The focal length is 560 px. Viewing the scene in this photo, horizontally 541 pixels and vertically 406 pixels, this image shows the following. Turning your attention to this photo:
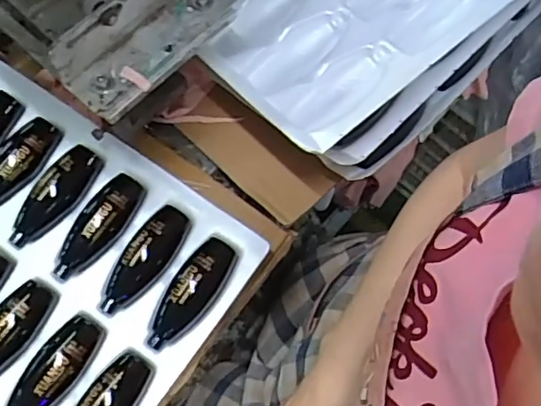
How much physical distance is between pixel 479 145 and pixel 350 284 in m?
0.182

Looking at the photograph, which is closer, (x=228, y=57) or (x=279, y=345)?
(x=228, y=57)

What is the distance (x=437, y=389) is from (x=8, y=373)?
0.339 metres

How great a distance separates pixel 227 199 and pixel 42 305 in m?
0.188

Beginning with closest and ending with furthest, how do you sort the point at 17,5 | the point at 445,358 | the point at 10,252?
the point at 445,358 < the point at 17,5 < the point at 10,252

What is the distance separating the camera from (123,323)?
468mm

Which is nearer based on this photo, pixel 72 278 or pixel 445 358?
pixel 445 358

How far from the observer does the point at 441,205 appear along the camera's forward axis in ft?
1.514

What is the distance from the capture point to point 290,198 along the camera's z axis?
1.709ft

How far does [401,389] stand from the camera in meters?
0.297

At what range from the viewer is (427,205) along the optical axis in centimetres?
46.7

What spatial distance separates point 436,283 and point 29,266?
345 millimetres

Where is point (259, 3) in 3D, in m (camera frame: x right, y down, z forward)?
(-0.010, -0.180, 0.505)

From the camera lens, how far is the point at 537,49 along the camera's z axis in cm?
85.1

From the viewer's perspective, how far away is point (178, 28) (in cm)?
41.6

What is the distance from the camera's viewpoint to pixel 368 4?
50.1 cm

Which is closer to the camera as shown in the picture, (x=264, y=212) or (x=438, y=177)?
(x=438, y=177)

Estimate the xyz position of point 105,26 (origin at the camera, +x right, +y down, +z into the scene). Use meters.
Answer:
(-0.116, -0.124, 0.392)

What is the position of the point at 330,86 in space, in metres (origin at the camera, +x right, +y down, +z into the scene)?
(0.050, -0.098, 0.469)

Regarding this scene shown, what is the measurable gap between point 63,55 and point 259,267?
237mm

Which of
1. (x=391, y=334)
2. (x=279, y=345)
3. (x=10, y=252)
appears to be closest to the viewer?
(x=391, y=334)

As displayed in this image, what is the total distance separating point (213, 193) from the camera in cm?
52.9

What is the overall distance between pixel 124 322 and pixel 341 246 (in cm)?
28.2
